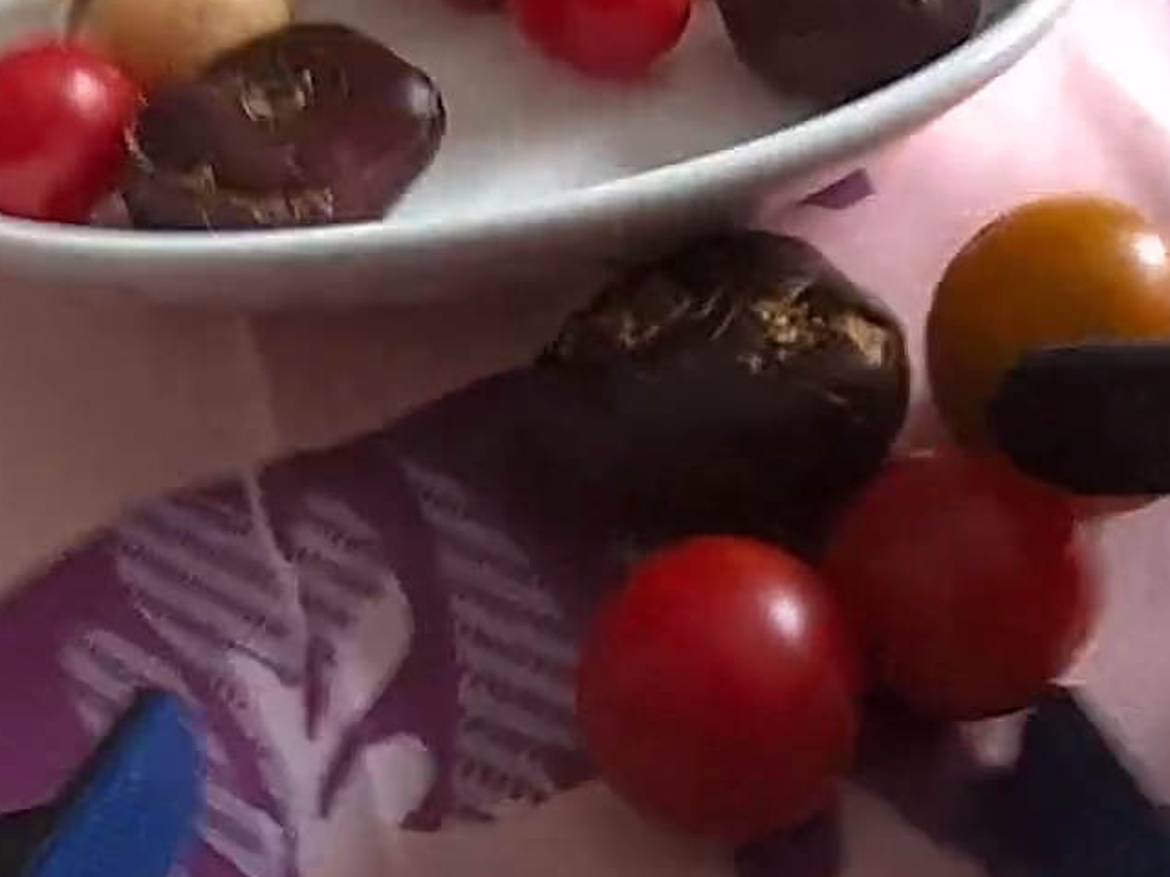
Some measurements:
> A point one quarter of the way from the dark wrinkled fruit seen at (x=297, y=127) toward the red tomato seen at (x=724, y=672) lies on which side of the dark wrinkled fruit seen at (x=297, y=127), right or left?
right
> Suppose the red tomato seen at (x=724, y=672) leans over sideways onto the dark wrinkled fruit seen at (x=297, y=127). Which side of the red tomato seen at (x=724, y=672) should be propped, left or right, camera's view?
left
